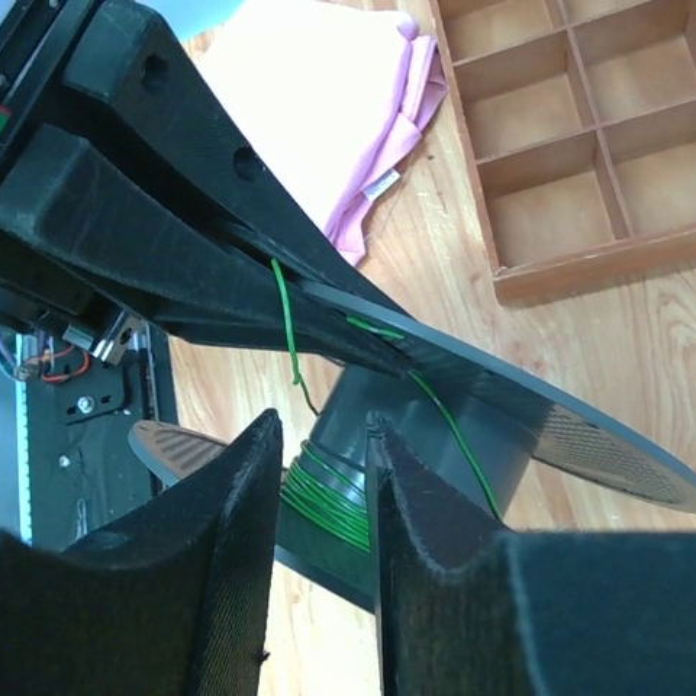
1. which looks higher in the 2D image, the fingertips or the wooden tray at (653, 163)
The wooden tray at (653, 163) is higher in the 2D image.
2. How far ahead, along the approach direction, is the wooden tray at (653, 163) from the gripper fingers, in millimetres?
About 299 millimetres.
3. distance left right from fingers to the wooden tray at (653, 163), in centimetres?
21.7 centimetres right, approximately.
